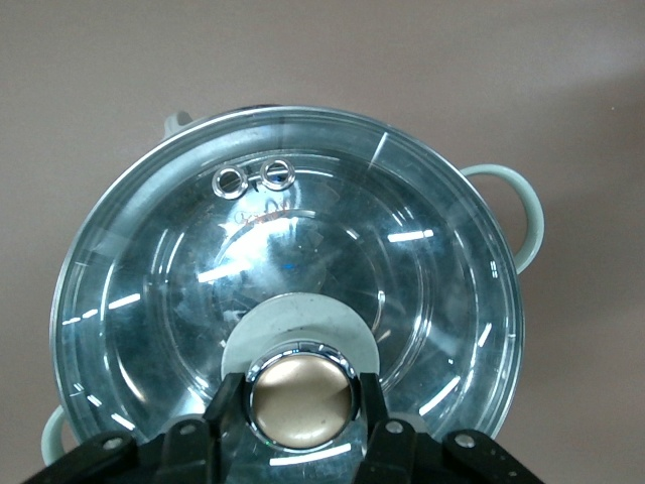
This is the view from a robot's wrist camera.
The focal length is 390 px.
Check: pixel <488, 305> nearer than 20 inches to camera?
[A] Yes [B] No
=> [A]
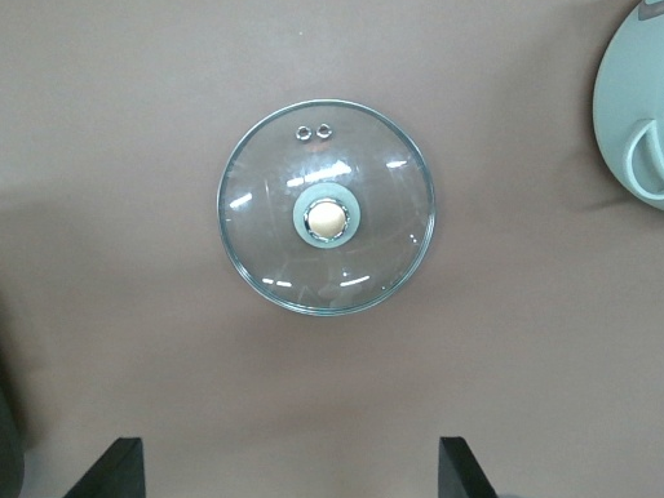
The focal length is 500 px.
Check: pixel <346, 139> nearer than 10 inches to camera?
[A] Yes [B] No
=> [B]
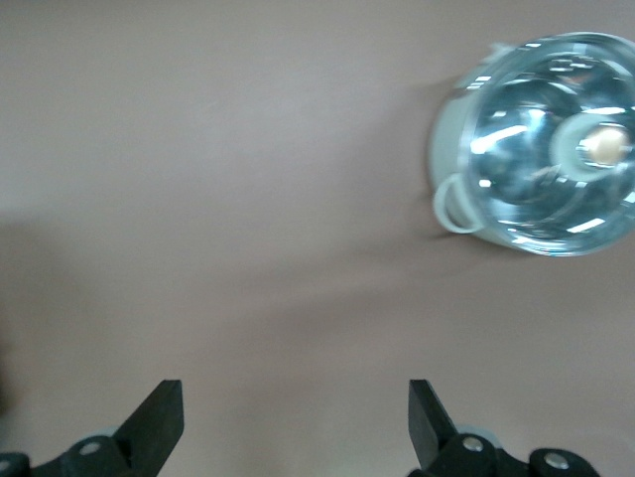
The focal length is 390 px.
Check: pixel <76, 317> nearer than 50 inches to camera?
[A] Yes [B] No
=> [A]
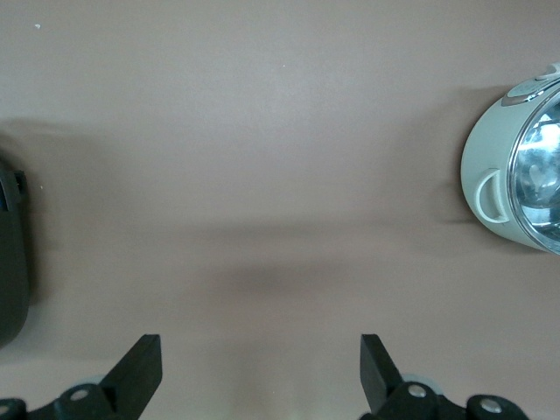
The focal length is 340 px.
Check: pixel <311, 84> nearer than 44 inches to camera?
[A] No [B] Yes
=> [B]
